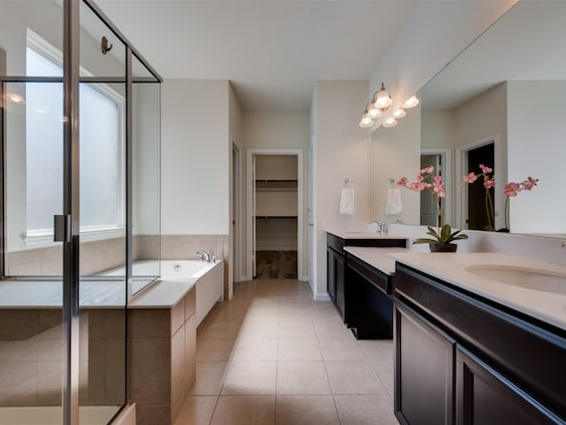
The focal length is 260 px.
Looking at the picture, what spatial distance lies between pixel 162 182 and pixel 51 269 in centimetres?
201

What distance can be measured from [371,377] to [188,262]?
88.8 inches

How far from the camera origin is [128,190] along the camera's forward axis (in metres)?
1.51

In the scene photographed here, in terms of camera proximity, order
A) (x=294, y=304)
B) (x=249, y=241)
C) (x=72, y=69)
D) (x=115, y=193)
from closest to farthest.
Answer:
(x=72, y=69), (x=115, y=193), (x=294, y=304), (x=249, y=241)

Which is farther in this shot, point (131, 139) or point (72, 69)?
point (131, 139)

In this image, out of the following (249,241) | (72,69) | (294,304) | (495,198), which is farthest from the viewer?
(249,241)

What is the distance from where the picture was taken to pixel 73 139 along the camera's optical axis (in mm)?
1068

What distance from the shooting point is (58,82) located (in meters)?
1.29

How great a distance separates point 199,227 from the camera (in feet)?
10.6

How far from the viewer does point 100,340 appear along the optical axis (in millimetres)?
1244

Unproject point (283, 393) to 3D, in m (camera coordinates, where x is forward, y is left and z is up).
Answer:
(1.60, -0.01, -1.11)

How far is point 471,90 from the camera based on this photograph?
1.55 m

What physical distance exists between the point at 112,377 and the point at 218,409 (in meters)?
0.60

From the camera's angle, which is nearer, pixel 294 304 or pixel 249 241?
pixel 294 304

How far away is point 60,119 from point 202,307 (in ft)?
6.32

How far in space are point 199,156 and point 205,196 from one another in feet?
1.64

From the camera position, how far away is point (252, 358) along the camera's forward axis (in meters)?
1.98

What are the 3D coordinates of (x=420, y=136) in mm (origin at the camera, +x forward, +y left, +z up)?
(2109, -1111, 612)

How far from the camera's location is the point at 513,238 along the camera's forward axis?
4.17ft

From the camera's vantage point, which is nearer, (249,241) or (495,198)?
(495,198)

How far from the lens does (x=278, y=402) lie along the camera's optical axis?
1526mm

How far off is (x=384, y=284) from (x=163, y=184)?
278cm

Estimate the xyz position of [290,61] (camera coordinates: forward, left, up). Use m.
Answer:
(2.89, -0.09, 1.68)
